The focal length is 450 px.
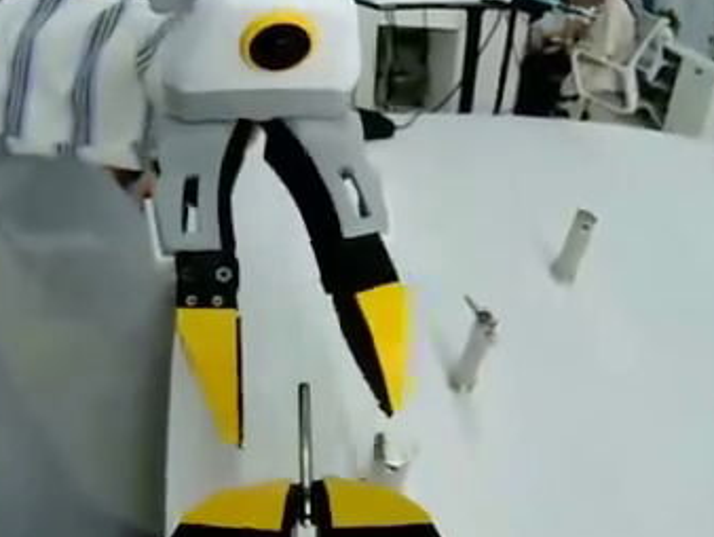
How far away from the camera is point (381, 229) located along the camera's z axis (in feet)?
0.580

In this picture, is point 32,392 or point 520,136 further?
point 520,136

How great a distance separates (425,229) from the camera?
0.413 meters

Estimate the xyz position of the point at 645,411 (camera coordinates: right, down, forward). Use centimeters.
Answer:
(21.7, 10.1, 26.9)

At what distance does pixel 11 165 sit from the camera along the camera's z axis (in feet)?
0.711

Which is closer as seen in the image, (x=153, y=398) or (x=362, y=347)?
(x=362, y=347)

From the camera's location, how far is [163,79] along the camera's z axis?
149 mm

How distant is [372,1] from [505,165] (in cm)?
31.8

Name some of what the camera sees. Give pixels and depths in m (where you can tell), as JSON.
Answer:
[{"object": "small metal pin", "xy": [389, 453], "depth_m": 0.179}, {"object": "cotter pin", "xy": [307, 436]}]

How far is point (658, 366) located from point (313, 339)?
281mm

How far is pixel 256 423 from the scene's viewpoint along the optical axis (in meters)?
0.253

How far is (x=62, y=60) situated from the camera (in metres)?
0.209

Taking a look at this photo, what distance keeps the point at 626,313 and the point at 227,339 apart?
34.8cm

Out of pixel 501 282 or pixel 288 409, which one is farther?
pixel 501 282

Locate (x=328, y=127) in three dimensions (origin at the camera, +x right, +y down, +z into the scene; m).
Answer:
(-0.011, -0.061, 0.188)

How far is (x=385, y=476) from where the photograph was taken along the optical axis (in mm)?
183

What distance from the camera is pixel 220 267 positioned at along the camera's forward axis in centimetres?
15.0

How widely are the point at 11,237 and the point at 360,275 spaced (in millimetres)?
208
